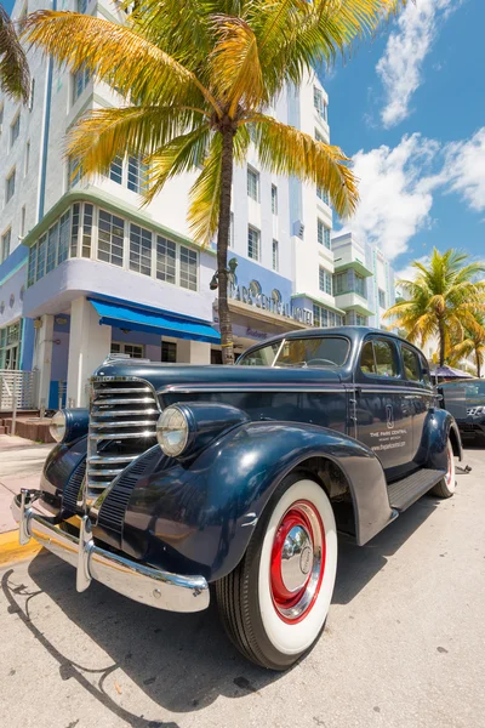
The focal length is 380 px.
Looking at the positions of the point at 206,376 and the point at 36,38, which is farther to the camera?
the point at 36,38

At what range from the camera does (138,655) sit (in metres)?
1.83

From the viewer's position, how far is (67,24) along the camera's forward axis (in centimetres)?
518

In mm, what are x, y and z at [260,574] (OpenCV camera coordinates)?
(77, 924, 1670)

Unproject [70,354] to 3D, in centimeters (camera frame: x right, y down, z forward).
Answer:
(-449, -24, 995)

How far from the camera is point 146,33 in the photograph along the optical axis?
606cm

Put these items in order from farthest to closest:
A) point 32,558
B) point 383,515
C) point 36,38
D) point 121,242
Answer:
point 121,242 → point 36,38 → point 32,558 → point 383,515

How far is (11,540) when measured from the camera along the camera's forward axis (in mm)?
3021

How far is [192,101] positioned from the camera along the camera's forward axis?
6.50 meters

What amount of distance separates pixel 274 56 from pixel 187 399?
6.41m

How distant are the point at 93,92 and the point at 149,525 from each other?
478 inches

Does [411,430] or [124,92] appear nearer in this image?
[411,430]

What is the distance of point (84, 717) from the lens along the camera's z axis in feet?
4.86

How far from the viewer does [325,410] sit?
2686 millimetres

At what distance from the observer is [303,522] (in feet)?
6.64

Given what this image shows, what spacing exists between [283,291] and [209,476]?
16.2 metres

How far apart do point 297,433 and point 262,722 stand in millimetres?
1150

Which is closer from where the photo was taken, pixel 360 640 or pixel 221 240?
pixel 360 640

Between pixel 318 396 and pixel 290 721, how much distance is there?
1691 millimetres

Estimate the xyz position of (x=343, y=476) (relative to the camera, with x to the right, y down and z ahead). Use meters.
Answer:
(0.59, 0.66, 2.22)

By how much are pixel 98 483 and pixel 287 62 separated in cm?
707

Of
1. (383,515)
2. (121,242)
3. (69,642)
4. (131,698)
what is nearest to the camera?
(131,698)

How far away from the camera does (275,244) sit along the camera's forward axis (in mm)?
17594
